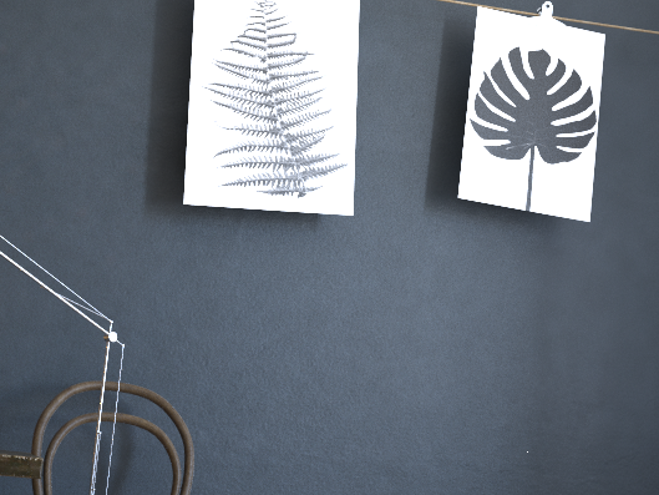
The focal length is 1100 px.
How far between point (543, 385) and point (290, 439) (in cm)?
76

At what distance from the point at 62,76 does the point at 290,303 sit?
0.87 m

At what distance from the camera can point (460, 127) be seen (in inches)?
128

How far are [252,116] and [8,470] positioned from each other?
1.60m

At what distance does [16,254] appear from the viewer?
2.82m

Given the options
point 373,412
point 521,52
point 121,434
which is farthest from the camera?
point 521,52

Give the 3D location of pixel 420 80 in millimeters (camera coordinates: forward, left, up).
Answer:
(3243, -261, 483)

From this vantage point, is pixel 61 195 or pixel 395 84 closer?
pixel 61 195

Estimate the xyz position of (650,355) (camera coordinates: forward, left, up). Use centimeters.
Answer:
(330, -94, -32)

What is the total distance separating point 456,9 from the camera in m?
3.32

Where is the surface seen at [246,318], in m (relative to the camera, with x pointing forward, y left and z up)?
(2.97, 0.23, -0.19)

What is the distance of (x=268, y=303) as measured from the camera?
3.00 metres

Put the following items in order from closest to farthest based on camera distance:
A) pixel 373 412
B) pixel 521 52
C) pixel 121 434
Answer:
pixel 121 434
pixel 373 412
pixel 521 52

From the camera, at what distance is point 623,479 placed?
3.21 m

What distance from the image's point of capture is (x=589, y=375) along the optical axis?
3.24 m

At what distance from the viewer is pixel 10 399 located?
2757 millimetres

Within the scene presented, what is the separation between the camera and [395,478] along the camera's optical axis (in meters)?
3.02

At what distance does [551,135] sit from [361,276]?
681mm

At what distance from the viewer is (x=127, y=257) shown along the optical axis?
2908mm

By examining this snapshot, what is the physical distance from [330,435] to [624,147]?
1.26 meters

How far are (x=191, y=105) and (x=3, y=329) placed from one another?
77 centimetres

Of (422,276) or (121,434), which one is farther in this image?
(422,276)

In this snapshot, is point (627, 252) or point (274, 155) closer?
point (274, 155)
